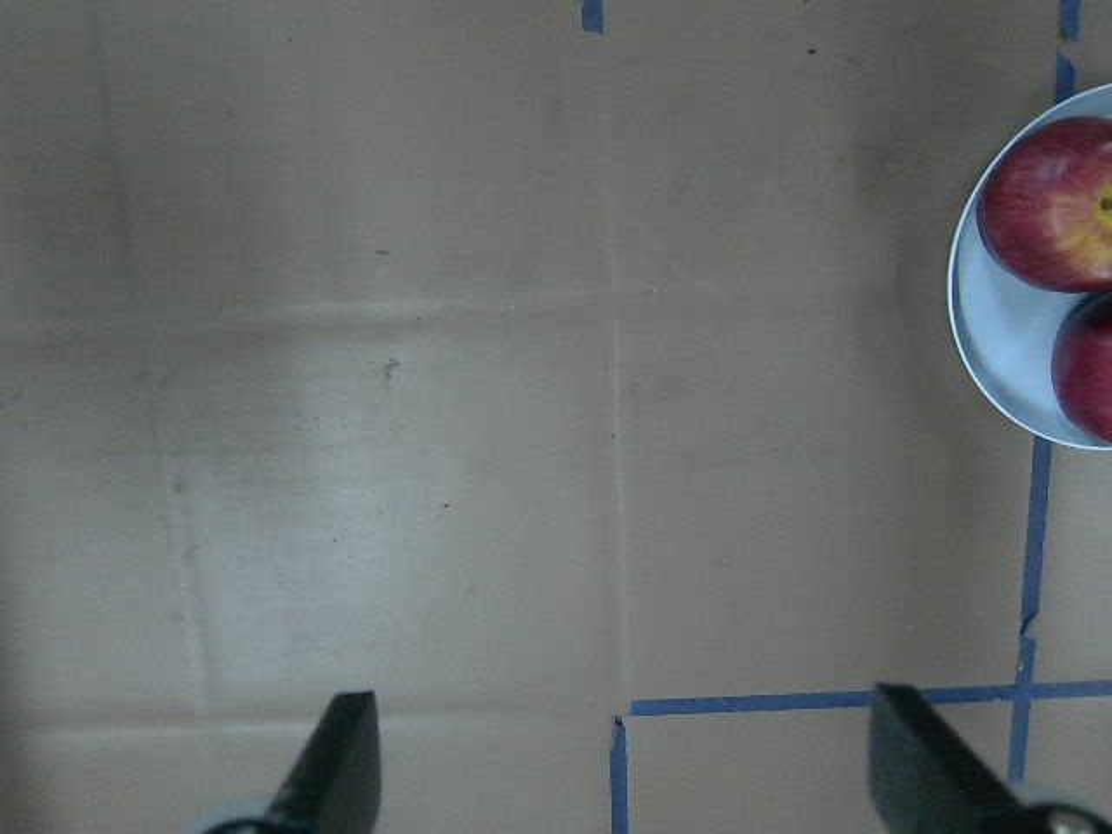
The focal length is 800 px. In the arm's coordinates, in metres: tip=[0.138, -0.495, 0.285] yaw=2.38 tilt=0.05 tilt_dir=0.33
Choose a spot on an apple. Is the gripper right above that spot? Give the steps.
Apple: at (1045, 207)
Spot straight below the gripper: (595, 452)
Gap right in the picture ≈ 0.195 m
Gap up in the picture ≈ 0.119 m
Picture right, in the arm's axes = (cos(yaw), sin(yaw)) = (cos(2.38), sin(2.38)) = (-0.724, 0.690)
Picture up, in the arm's axes = (-sin(yaw), cos(yaw)) = (-0.690, -0.724)
Move = gap right * picture right + gap up * picture up = 0.195 * (-0.724, 0.690) + 0.119 * (-0.690, -0.724) = (-0.223, 0.048) m
Target = tip + move = (0.138, -0.495) + (-0.223, 0.048) = (-0.085, -0.447) m
Length of the move = sqrt((-0.223)^2 + 0.048^2) = 0.228 m
Lined up (within 0.02 m)? 0.228 >= 0.02, so no
